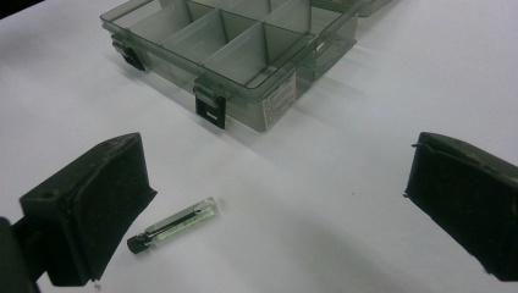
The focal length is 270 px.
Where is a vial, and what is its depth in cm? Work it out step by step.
Location: (174, 225)
Edge pixels: (128, 248), (215, 203)
Size in pixels = √((215 - 128)² + (248 - 203)²) = 98 px
Real size ≈ 5.2 cm
Distance from the camera = focal length · real size / size in pixels = 270 · 5.2 / 98 = 14.3 cm
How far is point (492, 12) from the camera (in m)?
0.233
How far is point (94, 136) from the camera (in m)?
0.210
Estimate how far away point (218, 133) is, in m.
0.192
